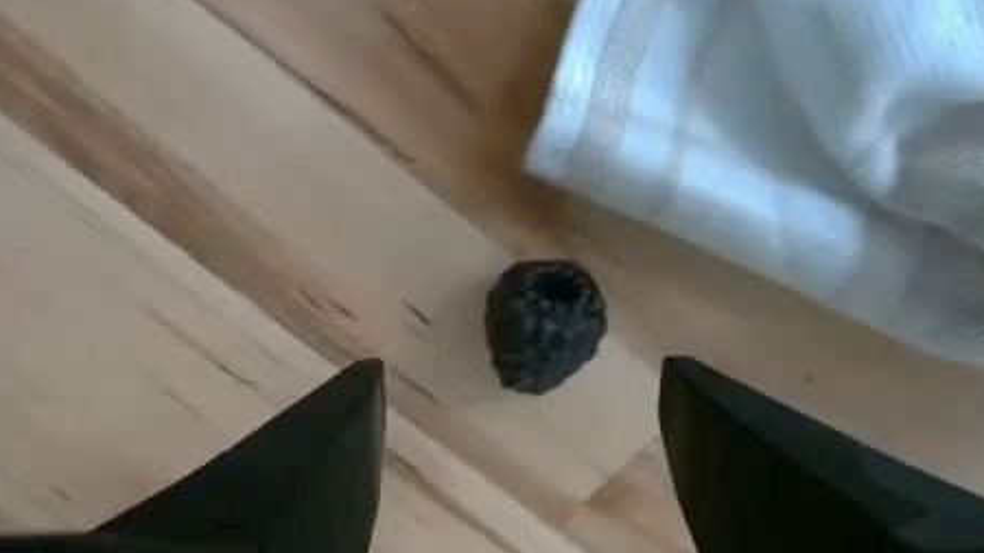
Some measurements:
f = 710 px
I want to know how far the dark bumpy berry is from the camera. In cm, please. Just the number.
12.6
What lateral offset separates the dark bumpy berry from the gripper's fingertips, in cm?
0.4 to the right
